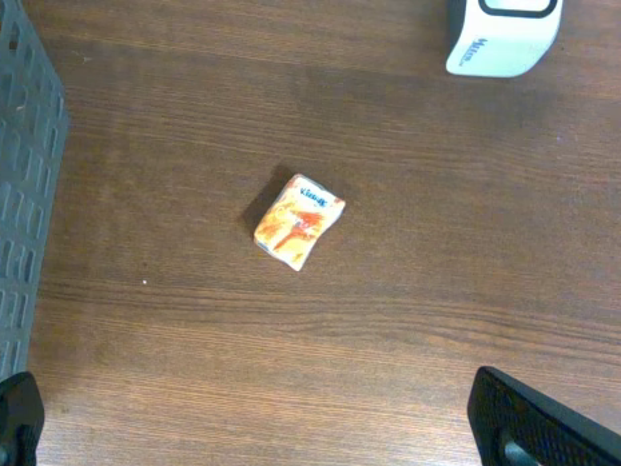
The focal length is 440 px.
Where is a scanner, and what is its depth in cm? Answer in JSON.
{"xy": [504, 32], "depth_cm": 40.5}
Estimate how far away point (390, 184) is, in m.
0.433
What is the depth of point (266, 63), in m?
0.457
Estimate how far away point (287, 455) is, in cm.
38.1
